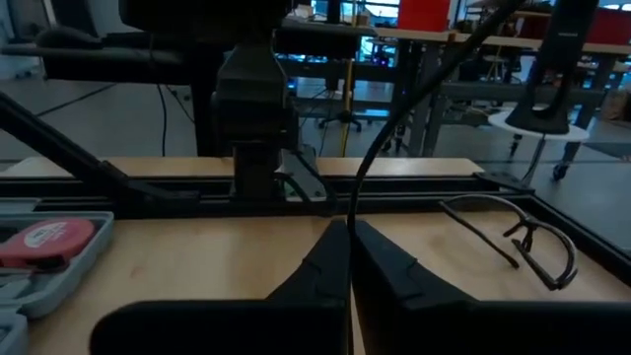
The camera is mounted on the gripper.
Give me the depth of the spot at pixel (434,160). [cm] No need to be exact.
57 centimeters.

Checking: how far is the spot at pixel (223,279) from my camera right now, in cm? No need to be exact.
29 centimeters.

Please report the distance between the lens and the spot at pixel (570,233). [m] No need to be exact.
0.37 meters.

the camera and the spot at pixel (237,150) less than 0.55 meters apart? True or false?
True.

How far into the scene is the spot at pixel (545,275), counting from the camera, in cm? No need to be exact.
28 centimeters.

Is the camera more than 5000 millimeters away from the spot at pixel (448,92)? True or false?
False.

